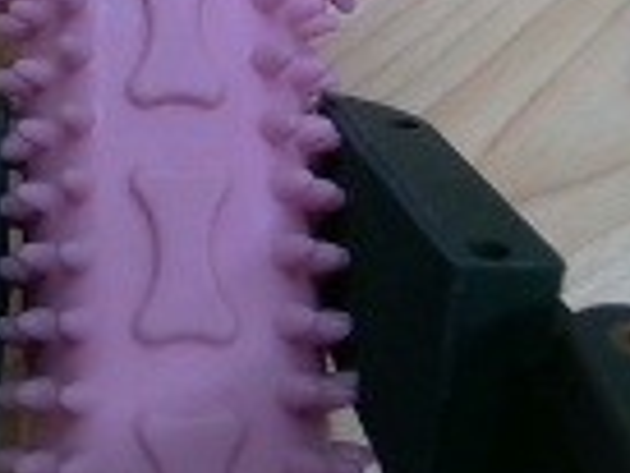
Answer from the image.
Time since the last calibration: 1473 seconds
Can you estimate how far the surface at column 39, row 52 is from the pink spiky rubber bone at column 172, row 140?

1.4 centimeters or so.

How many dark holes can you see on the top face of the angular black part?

Two holes.

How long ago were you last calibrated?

My last calibration was 1473 seconds ago.

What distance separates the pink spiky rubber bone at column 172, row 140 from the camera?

The depth is 7.6 centimeters.

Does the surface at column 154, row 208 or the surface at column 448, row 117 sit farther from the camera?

The surface at column 448, row 117 is deeper.

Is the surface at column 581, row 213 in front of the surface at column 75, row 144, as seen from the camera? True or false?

False.

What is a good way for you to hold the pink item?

Close on it gently from both sides with a steady grip, letting the knobs along its edges help keep it from slipping.

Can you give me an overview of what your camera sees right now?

A pink, rubbery-looking object with rows of knobs along its sides and raised bone shapes down its middle fills much of the view. An angular black part sits right beside it, on the right. Behind them is a light surface with wood grain.

